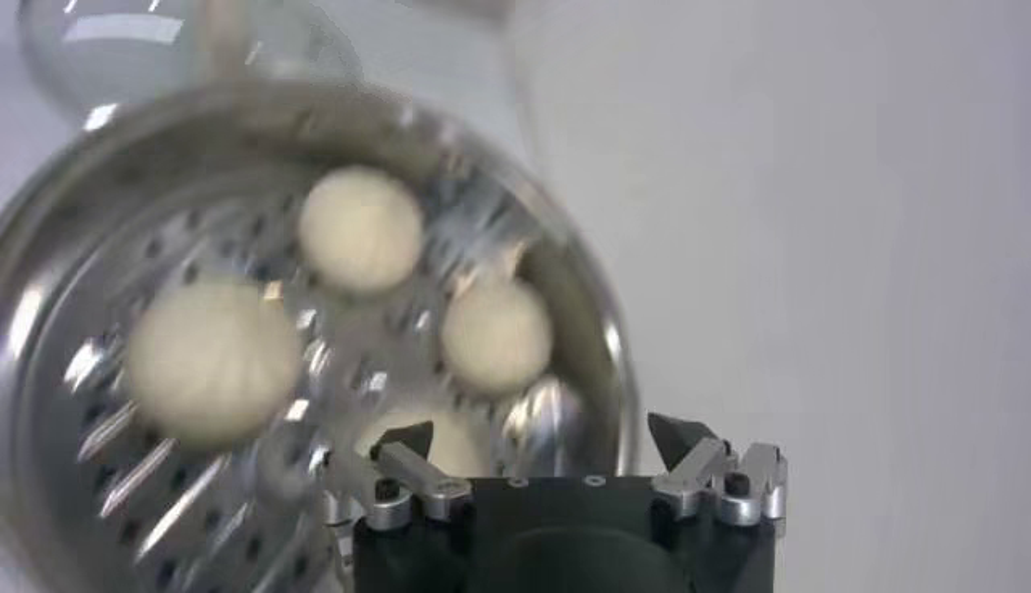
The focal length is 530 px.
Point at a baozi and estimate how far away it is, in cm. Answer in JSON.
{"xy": [215, 358], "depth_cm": 22.8}
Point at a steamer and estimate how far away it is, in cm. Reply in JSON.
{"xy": [97, 485], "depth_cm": 22.1}
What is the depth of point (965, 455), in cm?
34.9
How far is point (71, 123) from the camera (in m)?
0.425
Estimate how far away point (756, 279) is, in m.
0.479
